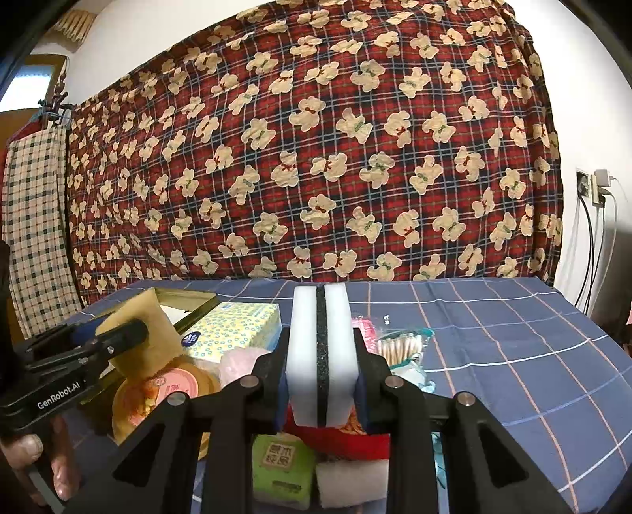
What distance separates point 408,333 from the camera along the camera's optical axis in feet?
0.78

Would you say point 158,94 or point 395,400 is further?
point 158,94

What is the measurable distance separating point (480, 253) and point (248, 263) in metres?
0.54

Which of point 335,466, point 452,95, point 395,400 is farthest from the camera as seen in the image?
point 452,95

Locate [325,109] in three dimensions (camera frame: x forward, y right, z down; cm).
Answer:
(40.2, 1.3, -32.2)

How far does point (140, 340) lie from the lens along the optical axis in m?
0.14

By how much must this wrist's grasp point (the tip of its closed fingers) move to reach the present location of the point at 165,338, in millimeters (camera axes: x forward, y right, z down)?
(36, -127, 18)

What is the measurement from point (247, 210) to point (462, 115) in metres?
0.52

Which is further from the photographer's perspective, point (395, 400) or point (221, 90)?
point (221, 90)

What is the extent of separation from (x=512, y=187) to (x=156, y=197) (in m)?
0.87

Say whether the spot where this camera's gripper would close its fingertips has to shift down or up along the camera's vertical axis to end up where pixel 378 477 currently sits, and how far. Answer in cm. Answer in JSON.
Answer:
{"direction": "down", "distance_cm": 8.9}

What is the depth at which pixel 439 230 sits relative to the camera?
46.5cm

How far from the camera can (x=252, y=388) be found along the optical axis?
0.242ft

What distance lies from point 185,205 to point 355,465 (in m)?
0.60

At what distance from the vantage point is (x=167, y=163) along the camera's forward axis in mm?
480

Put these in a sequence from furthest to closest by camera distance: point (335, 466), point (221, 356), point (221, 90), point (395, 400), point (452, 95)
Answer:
1. point (221, 90)
2. point (452, 95)
3. point (221, 356)
4. point (335, 466)
5. point (395, 400)

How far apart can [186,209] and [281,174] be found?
0.841 ft

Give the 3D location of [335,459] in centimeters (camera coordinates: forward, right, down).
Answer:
(12.6, 1.1, 12.5)

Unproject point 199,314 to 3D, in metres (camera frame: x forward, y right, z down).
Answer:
(0.315, -0.171, 0.061)

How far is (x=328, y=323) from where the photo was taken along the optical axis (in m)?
0.10

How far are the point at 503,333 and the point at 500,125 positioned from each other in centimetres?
44.4

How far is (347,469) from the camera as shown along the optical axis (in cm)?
11.6

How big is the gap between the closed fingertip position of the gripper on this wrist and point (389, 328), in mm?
231

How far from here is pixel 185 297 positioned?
0.40 metres

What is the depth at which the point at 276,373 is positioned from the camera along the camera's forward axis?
83 mm

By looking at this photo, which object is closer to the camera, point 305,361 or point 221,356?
point 305,361

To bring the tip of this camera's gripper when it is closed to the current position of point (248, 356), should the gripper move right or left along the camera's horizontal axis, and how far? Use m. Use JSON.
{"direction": "left", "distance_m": 0.059}
